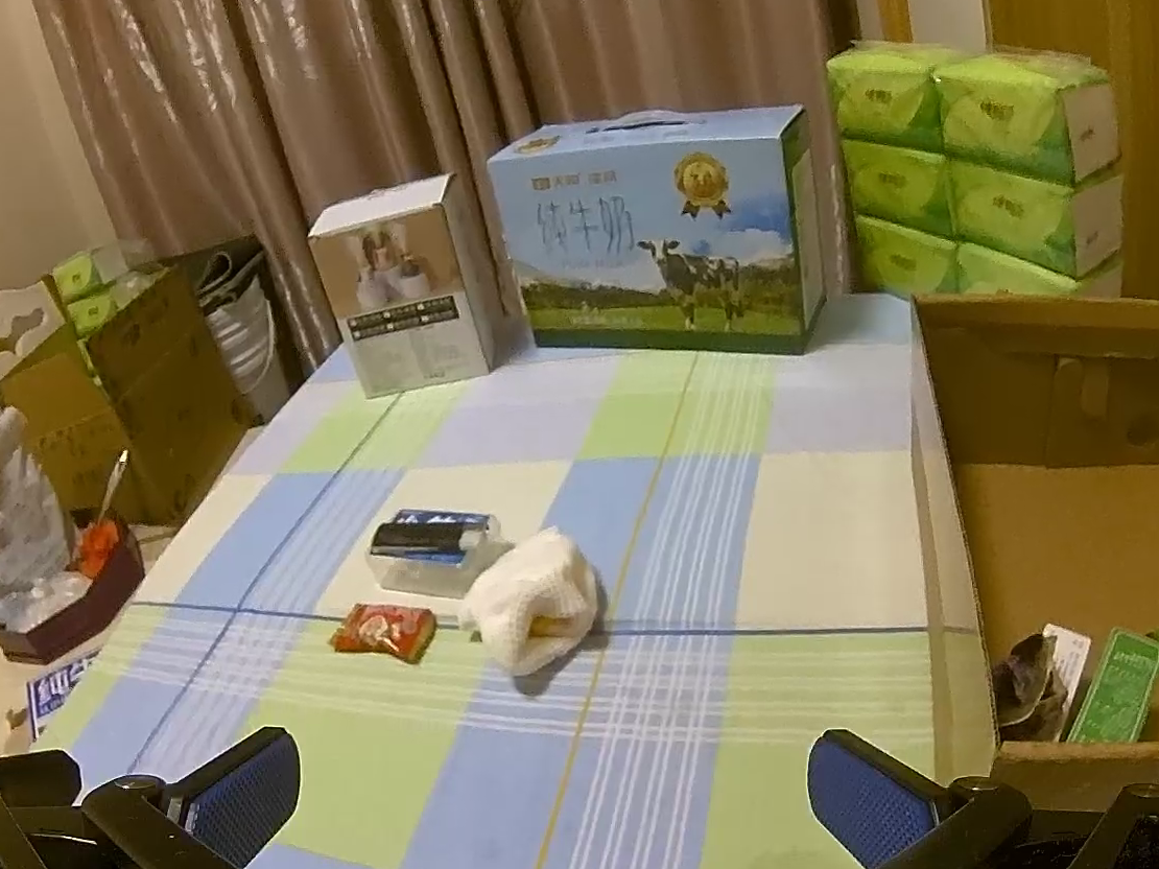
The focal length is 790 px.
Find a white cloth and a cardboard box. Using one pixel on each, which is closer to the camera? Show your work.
White cloth: pixel (530, 606), depth ≈ 43.0 cm
Cardboard box: pixel (646, 228), depth ≈ 62.8 cm
Comparison: 43.0 < 62.8
Closer: white cloth
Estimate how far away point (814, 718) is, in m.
0.38
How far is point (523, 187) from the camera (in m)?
0.65
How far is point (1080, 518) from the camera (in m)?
0.42
